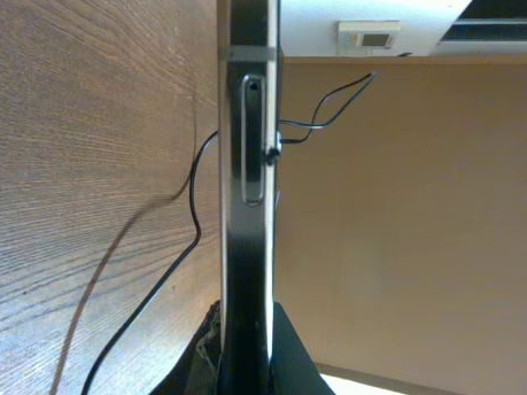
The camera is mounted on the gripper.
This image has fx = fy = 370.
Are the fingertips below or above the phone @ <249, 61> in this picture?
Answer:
below
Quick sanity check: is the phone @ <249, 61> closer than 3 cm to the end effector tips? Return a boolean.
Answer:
false
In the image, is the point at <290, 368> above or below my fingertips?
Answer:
below
